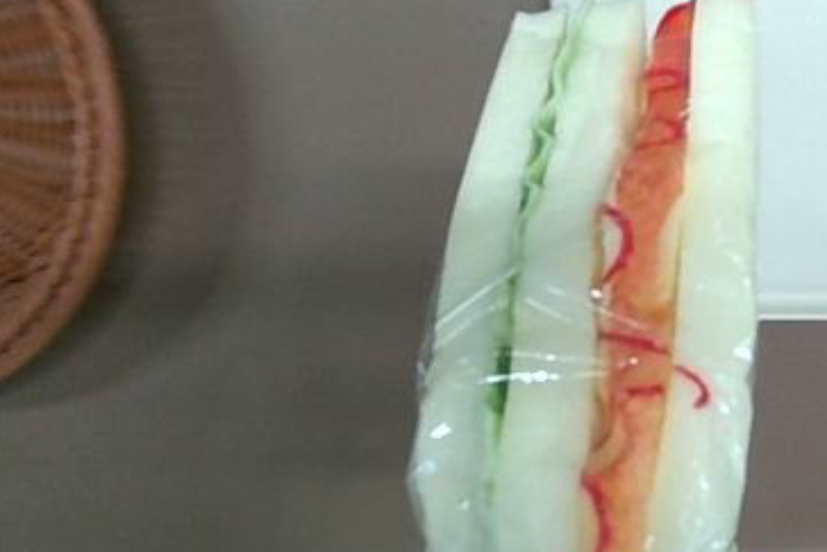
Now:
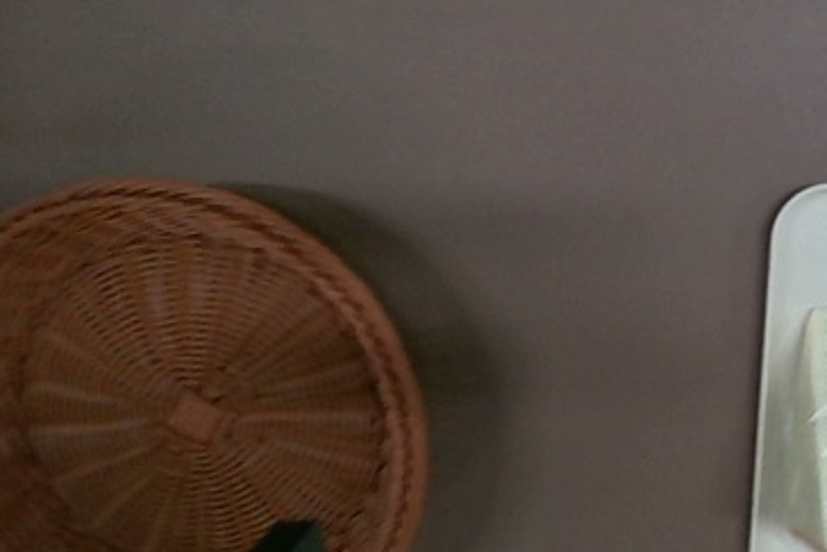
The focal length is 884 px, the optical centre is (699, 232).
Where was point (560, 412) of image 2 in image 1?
[310, 97]
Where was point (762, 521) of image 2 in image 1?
hidden
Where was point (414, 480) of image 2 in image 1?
[100, 150]
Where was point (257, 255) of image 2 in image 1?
out of view
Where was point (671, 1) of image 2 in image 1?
out of view
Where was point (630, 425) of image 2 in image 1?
[399, 112]
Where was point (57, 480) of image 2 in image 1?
out of view
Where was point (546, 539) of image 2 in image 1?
[308, 261]
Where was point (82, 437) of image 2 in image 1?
out of view
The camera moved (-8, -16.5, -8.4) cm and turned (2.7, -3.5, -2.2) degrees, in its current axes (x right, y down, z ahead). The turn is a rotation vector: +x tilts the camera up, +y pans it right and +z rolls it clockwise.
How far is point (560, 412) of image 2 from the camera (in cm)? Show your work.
In image 1: (310, 97)
Lens distortion: small
Corrected for the turn = (310, 97) rotated by (-2.7, 3.5, 2.2) degrees = (380, 129)
Disparity in y = 129 - 412 = -283 px
Pixels from centre = 129 - 232 = -103 px
Depth = (focal length * move down - pixels from centre * move ahead) / disparity = (884 * (-16.5) - (-103) * (-8.4)) / (-283) = (-14586 - 865.2) / (-283) = -15451.2 / (-283) = 54.6 cm
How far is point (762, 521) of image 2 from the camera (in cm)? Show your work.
In image 1: hidden, so can't triangulate
Depth ~ 55.1 cm
